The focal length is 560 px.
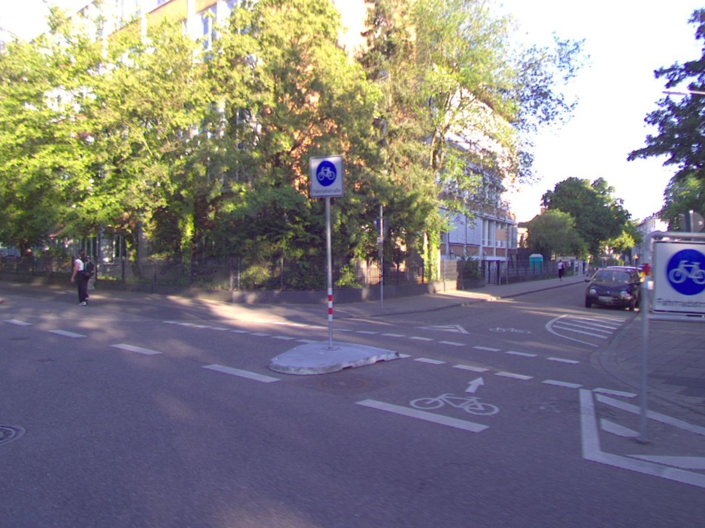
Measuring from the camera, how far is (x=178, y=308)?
17061 mm

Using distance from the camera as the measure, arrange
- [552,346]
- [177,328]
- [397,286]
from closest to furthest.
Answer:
1. [552,346]
2. [177,328]
3. [397,286]

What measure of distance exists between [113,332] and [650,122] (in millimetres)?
30730

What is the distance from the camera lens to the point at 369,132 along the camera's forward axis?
1861 centimetres

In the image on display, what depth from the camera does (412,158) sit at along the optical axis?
2440cm

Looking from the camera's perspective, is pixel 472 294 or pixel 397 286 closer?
pixel 397 286

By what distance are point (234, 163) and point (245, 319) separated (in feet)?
16.6

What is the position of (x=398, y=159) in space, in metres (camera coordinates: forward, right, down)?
(23.94, 1.97, -4.38)

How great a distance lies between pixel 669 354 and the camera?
9.37m

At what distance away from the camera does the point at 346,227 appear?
1827cm

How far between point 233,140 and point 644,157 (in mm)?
22545

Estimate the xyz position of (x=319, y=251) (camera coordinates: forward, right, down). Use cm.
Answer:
(1818, -107, -41)

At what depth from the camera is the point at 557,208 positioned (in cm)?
7375

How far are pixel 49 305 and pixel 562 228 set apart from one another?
62.2 meters

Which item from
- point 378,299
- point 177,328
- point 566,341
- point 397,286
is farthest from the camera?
point 397,286

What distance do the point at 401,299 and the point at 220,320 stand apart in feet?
32.7

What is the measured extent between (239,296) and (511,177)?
48.7 ft

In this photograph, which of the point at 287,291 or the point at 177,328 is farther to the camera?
the point at 287,291

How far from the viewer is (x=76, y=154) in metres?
21.4

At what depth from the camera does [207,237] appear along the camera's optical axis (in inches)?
841

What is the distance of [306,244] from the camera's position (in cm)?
1803

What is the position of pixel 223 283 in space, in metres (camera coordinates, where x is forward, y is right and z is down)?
(20.83, -4.78, 0.69)

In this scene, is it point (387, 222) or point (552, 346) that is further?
point (387, 222)
